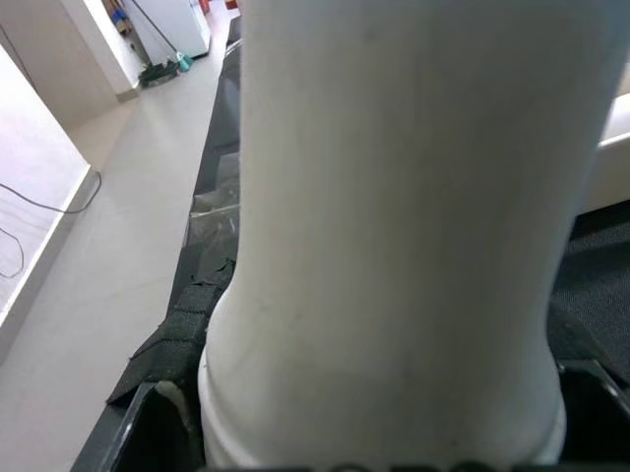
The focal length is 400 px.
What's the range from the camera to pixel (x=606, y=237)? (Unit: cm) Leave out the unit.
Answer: 17.7
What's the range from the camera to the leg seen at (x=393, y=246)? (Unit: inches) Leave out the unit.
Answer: 2.2
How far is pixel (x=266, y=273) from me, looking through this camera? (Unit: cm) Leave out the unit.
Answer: 6.4
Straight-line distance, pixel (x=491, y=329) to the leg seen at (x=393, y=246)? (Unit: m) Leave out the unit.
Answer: 0.020
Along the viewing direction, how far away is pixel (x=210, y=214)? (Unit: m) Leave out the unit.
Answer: 0.252
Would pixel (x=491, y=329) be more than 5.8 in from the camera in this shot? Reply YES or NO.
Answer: NO
